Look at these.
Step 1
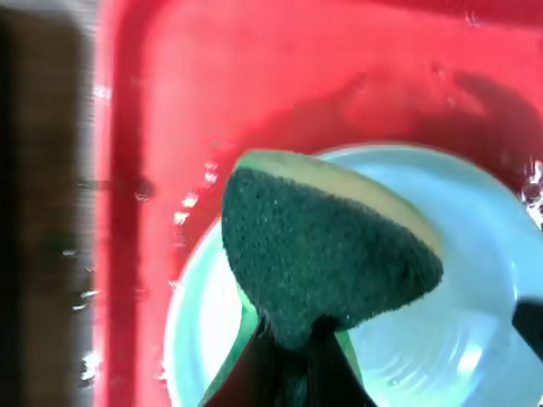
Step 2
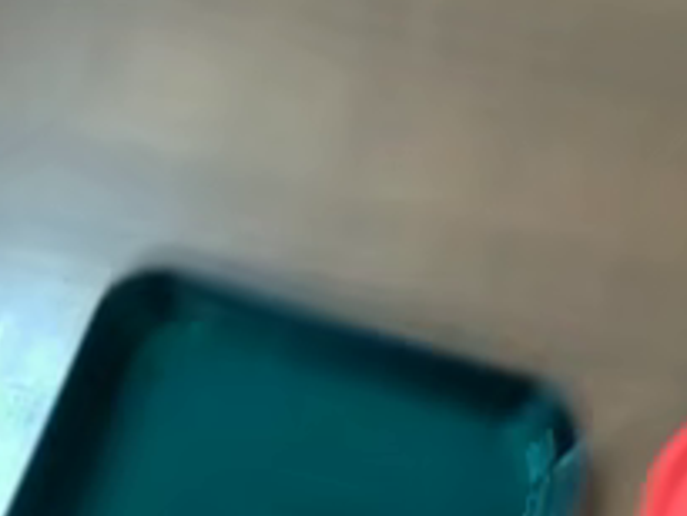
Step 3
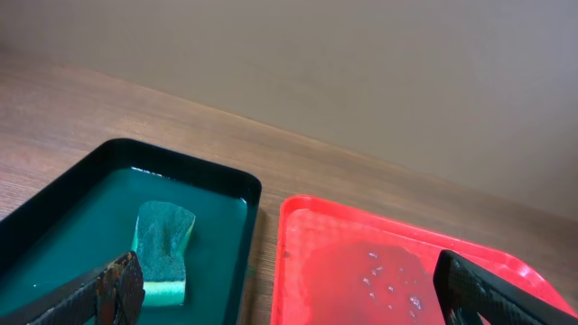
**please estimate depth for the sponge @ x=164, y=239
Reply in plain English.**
That's 26.2 cm.

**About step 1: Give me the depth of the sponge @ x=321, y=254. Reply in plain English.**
Somewhere near 8.2 cm.

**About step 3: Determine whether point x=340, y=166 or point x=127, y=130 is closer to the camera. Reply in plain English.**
I'd say point x=127, y=130.

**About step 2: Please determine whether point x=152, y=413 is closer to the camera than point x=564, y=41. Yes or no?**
yes

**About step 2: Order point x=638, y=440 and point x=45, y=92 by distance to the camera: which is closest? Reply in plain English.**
Closer: point x=638, y=440

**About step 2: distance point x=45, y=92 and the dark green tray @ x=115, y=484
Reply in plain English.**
About 18.5 cm.

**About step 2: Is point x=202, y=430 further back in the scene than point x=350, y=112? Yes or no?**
no

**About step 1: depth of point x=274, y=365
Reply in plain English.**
I'd say 7.4 cm.

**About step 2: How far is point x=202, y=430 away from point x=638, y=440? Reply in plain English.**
Roughly 17.2 cm in a straight line.

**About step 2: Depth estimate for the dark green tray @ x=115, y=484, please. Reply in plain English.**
Roughly 41.4 cm from the viewpoint.

